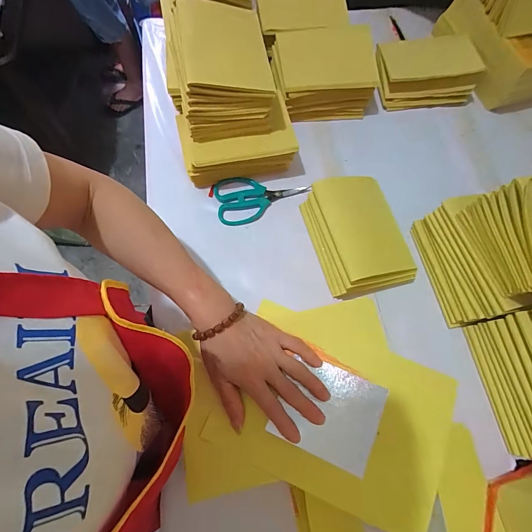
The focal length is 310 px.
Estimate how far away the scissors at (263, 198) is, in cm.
50.0
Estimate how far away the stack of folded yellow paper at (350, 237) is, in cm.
45.8
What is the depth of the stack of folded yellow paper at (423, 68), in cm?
58.0
